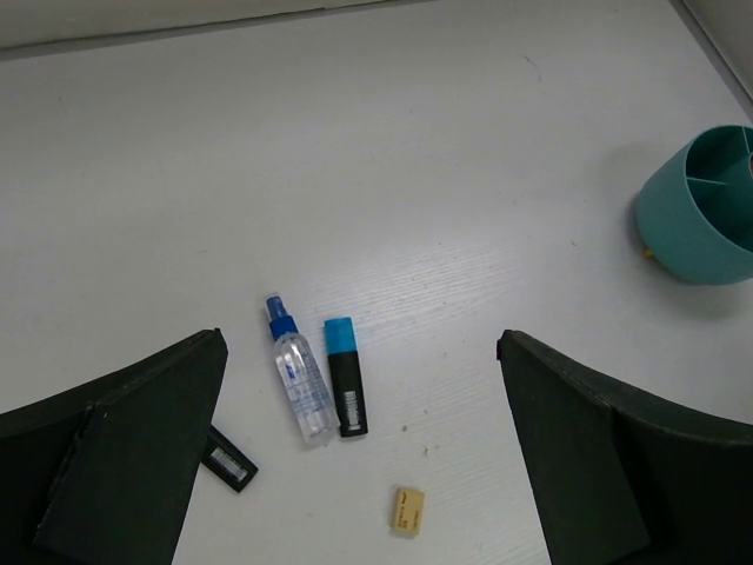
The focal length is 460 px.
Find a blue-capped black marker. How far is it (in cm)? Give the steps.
Pixel: (344, 377)
Opposite edges: (337, 317), (353, 435)
Size in the image = √((353 - 337)² + (435 - 317)²) = 119 px
True size ≈ 10.4 cm
Distance = focal length × true size / size in the image = 460 × 10.4 / 119 = 40.2 cm
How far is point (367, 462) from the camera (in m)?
0.40
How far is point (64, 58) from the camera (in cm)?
49.6
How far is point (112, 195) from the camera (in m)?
0.45
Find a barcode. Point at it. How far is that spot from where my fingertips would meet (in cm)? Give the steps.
Where the fingertips would meet: pixel (361, 339), depth ≈ 14.9 cm
Barcode: pixel (228, 459), depth ≈ 37.2 cm
Forward = object depth - fingertip depth = 37.2 - 14.9 = 22.3 cm
Right of the fingertips ≈ -11.7 cm
Down from the fingertips ≈ 12.2 cm
Distance = √(forward² + right² + down²) = √(22.3² + (-11.7)² + 12.2²) = 28.0 cm
